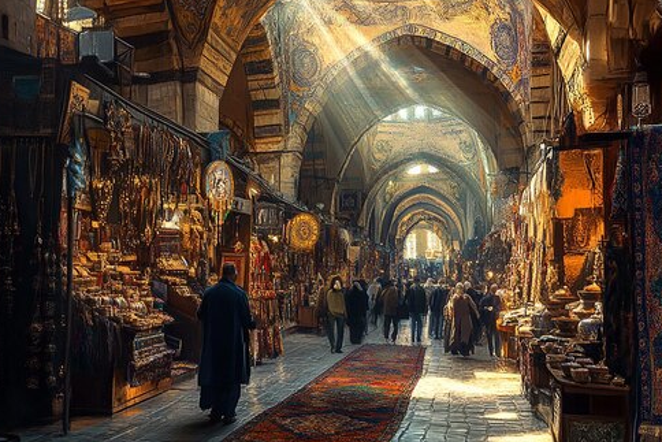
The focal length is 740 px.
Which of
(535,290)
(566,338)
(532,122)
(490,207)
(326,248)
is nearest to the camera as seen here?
(566,338)

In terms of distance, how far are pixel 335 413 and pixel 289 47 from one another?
1128 centimetres

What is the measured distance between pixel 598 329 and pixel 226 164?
4.73m

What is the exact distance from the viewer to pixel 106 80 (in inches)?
266

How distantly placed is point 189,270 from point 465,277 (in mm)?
21182

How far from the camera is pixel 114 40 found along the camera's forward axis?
701cm

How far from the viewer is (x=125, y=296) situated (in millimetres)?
7056

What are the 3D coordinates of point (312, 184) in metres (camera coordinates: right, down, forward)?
(-0.52, -1.04, 20.81)

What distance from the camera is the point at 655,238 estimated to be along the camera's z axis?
3.69 m

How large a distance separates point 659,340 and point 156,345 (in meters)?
4.78

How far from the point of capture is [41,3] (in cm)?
900

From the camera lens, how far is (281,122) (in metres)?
15.7

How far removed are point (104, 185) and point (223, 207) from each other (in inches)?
85.4

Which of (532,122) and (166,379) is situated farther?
(532,122)

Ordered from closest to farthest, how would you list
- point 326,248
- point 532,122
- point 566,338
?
point 566,338
point 532,122
point 326,248

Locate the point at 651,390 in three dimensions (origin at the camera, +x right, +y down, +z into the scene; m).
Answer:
(1.57, 0.83, 3.65)

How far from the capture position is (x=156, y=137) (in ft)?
23.9

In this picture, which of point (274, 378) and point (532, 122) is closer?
point (274, 378)

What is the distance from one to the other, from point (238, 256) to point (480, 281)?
14.2 meters

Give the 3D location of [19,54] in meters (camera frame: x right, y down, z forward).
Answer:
(-2.34, -1.26, 5.51)

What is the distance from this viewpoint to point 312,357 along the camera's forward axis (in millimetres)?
10812

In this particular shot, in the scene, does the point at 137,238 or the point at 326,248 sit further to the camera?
the point at 326,248

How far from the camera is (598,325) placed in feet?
19.2
